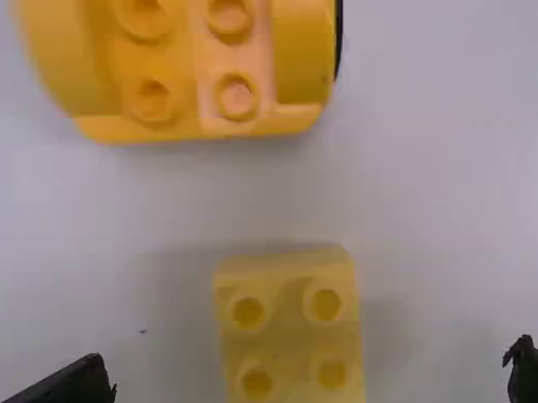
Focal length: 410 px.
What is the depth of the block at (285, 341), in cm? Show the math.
Actual size: about 3.1 cm
Edges: (221, 349), (359, 332)
Size in pixels = sqrt((359 - 221)^2 + (349 - 332)^2) = 139 px
Distance from the camera = focal length * actual size / size in pixels = 410 * 3.1 / 139 = 9.1 cm
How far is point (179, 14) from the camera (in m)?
0.07
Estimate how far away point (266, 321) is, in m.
0.09
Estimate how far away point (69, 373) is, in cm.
8.1
